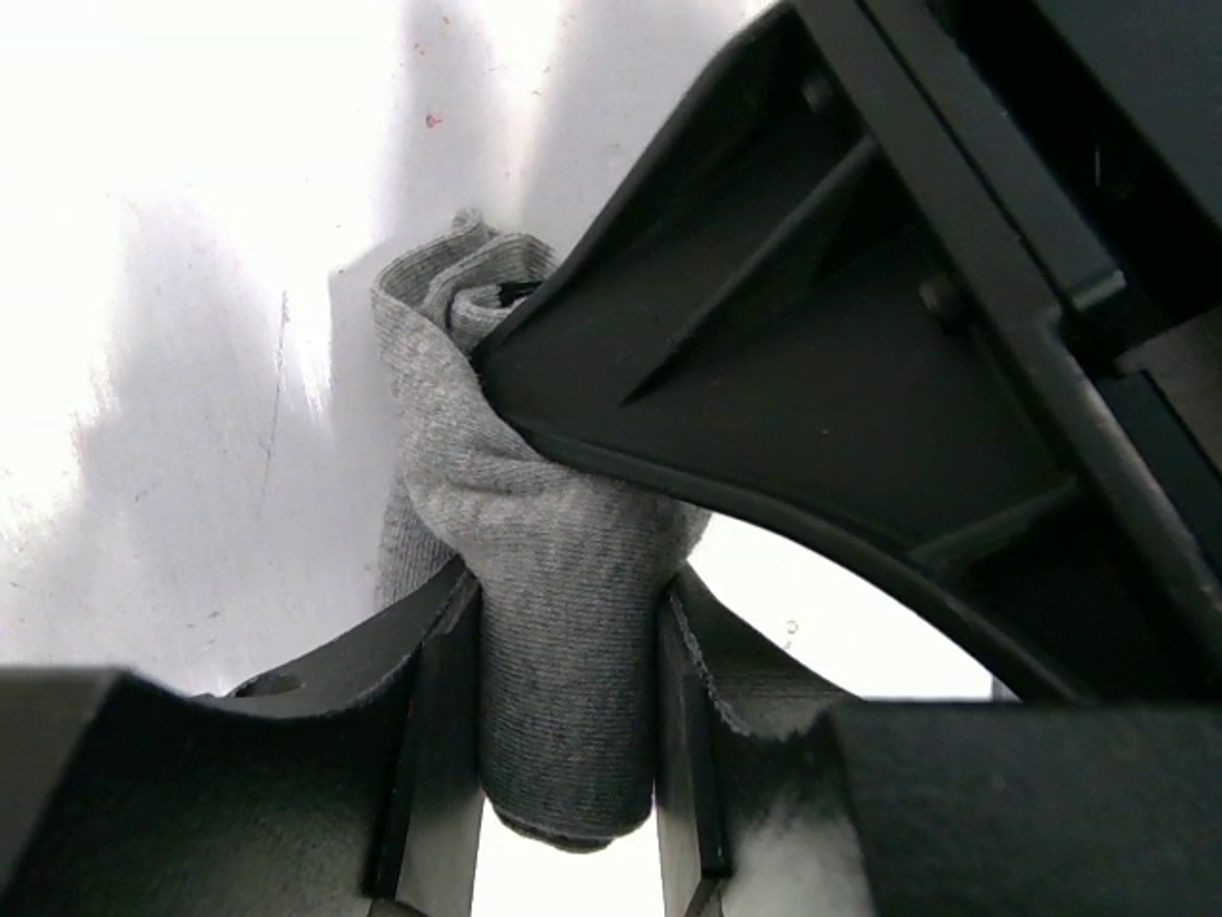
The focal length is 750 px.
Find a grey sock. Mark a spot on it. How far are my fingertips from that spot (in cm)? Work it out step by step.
Where the fingertips would meet: at (578, 552), depth ≈ 14.9 cm
Grey sock: at (575, 553), depth ≈ 10.9 cm
Ahead = object depth - fingertip depth = 10.9 - 14.9 = -4.0 cm
Right of the fingertips ≈ 0.1 cm
Down from the fingertips ≈ -0.5 cm
Distance = √(ahead² + right² + down²) = √((-4.0)² + 0.1² + (-0.5)²) = 4.0 cm
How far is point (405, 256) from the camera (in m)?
0.135
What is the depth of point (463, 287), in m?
0.138
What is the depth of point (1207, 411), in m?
0.065
